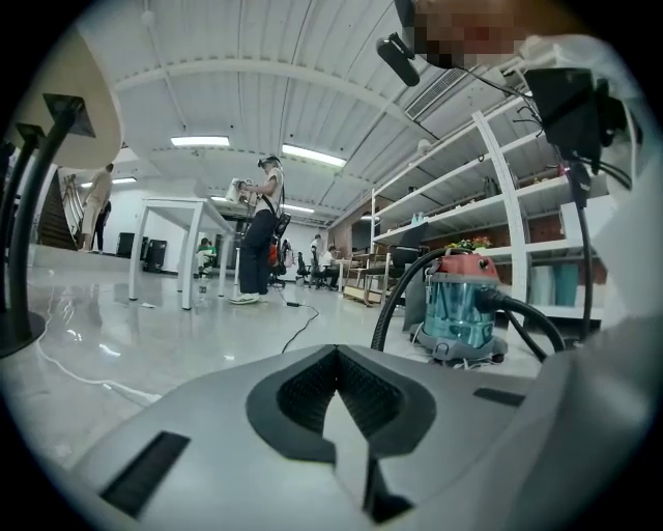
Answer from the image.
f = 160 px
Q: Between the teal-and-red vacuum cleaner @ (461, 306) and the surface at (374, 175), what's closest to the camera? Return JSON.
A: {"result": "teal-and-red vacuum cleaner @ (461, 306)"}
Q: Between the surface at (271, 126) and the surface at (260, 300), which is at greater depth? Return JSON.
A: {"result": "surface at (271, 126)"}
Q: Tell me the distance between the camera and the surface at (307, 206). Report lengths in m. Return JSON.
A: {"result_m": 5.29}
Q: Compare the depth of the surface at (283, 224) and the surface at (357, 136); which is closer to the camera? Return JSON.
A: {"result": "surface at (283, 224)"}
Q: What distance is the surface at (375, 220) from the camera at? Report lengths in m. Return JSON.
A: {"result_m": 2.80}
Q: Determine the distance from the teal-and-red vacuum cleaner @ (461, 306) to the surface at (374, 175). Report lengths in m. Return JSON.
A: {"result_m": 4.00}
